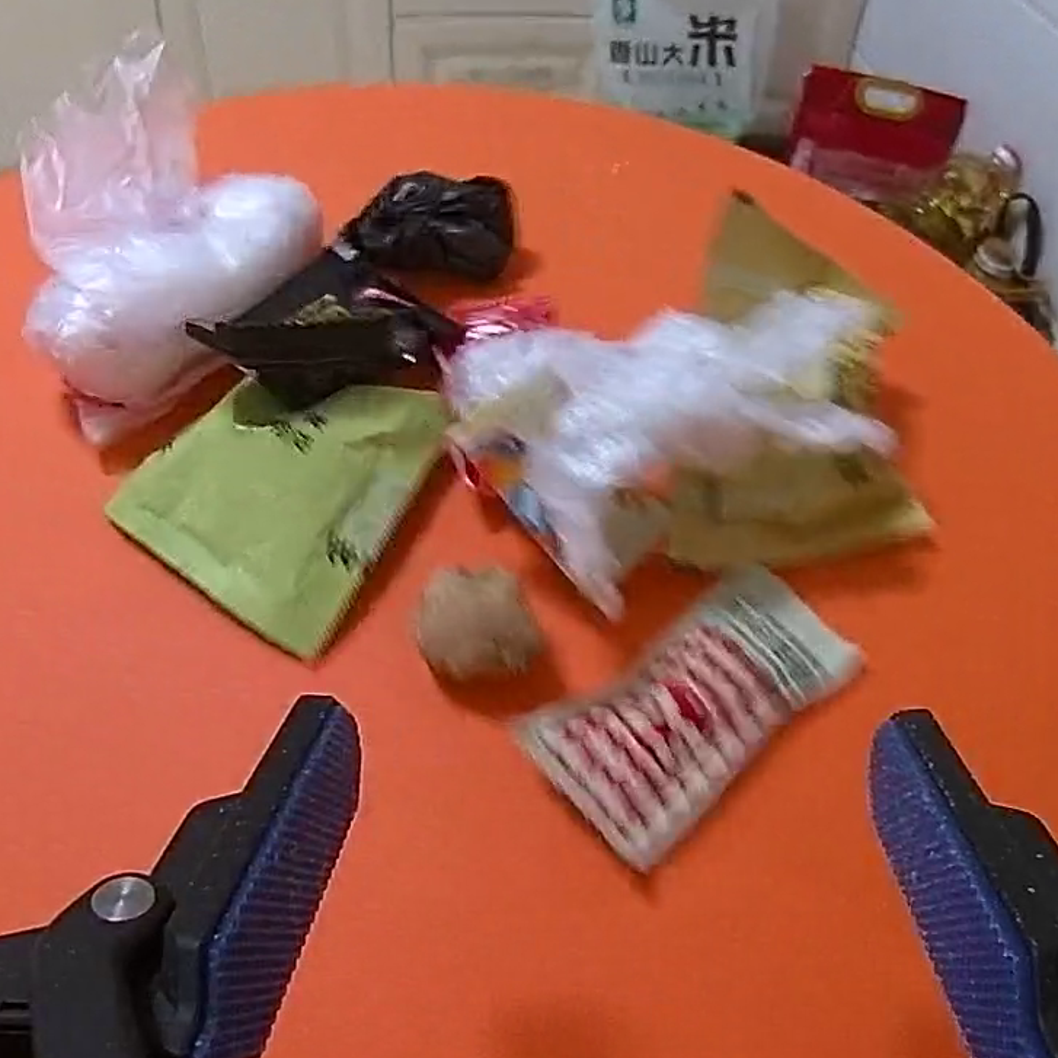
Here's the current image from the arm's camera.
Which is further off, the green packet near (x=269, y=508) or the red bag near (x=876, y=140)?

It would be the red bag.

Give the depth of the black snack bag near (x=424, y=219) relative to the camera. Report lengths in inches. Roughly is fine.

12 inches or so.

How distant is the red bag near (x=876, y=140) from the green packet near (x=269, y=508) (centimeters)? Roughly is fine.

Roughly 121 centimeters in a straight line.

